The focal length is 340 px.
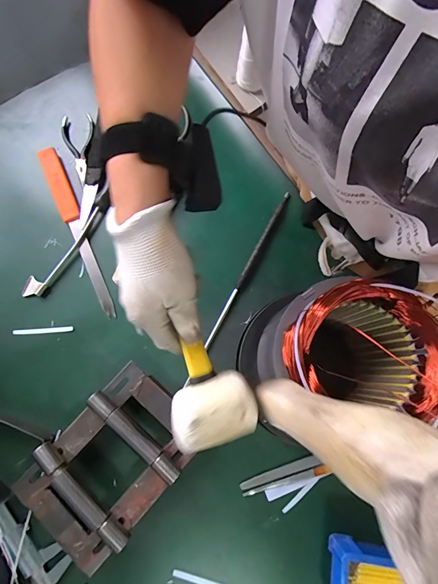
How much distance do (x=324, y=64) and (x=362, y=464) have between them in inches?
6.99

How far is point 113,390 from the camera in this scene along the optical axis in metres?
0.418

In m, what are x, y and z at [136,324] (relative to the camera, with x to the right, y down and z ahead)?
(-0.066, 0.026, 0.272)

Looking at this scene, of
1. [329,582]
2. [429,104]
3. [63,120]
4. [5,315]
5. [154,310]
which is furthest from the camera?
[63,120]

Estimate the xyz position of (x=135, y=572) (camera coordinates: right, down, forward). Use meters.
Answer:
(-0.099, 0.332, 0.400)

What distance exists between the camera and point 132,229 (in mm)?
239

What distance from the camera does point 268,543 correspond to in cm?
41.3

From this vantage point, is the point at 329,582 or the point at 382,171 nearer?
the point at 382,171

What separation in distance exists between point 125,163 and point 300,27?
0.434 ft

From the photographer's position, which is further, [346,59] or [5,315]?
[5,315]

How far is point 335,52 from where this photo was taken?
15.6cm

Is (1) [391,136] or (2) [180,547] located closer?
(1) [391,136]

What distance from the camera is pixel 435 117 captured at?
0.152 metres

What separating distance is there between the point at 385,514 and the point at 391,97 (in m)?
0.165

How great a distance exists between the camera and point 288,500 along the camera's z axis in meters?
0.421

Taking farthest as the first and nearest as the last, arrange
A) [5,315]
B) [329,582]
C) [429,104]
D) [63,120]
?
[63,120] → [5,315] → [329,582] → [429,104]

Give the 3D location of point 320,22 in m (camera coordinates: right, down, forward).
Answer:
(0.048, -0.127, 0.160)

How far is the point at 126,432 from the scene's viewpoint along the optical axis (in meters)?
0.388

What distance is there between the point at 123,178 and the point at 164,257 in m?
0.062

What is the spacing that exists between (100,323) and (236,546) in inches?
12.96

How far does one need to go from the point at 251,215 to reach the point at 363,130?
0.338 meters

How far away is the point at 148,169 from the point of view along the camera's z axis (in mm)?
243

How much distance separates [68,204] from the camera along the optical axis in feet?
1.645
